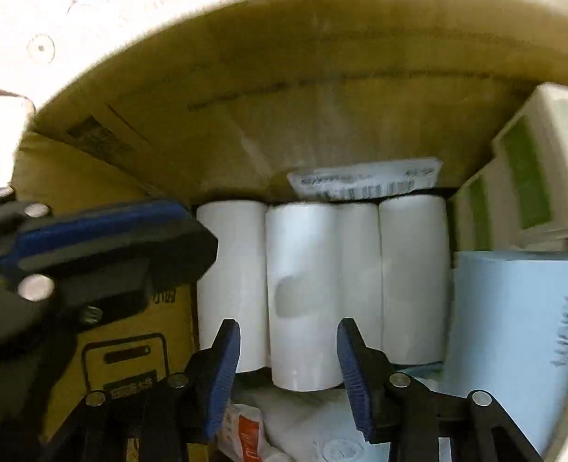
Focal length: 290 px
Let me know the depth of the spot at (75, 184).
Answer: 11.0 cm
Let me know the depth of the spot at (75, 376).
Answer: 8.9 cm
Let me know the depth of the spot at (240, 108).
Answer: 10.3 cm
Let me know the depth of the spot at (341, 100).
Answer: 9.8 cm
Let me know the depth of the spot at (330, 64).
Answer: 8.1 cm
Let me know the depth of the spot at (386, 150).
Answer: 12.7 cm
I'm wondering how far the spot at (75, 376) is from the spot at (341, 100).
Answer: 16.1 cm
